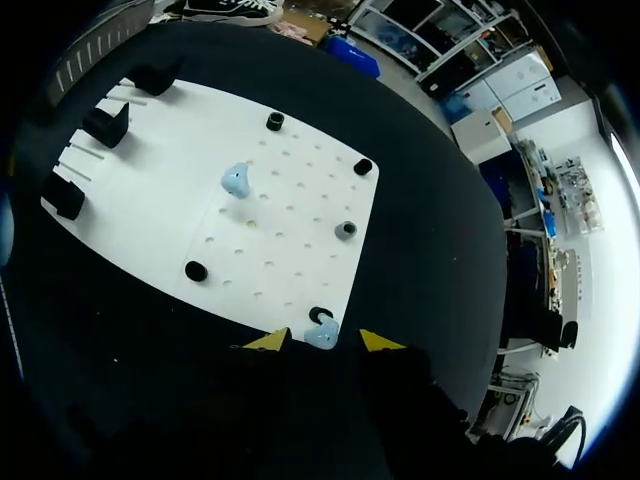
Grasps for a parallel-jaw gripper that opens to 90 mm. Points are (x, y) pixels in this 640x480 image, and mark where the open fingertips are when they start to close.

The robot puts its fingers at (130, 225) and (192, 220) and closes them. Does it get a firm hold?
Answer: No

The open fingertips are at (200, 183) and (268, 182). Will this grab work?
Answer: Yes

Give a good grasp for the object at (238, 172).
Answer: [[206, 193], [265, 195]]

